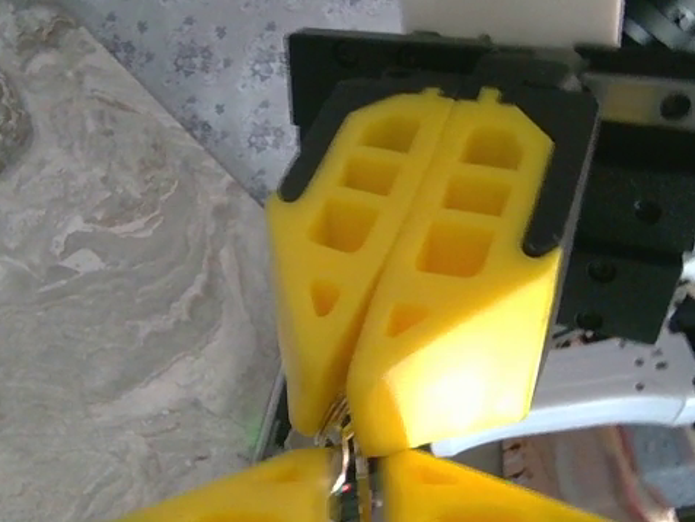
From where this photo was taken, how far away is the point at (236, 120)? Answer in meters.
0.668 m
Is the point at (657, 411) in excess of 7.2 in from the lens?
yes
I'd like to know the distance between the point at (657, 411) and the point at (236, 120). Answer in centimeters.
51.6 cm
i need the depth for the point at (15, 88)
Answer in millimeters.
458 mm
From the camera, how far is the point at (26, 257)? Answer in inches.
15.7 in
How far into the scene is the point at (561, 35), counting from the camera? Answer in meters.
0.125 m
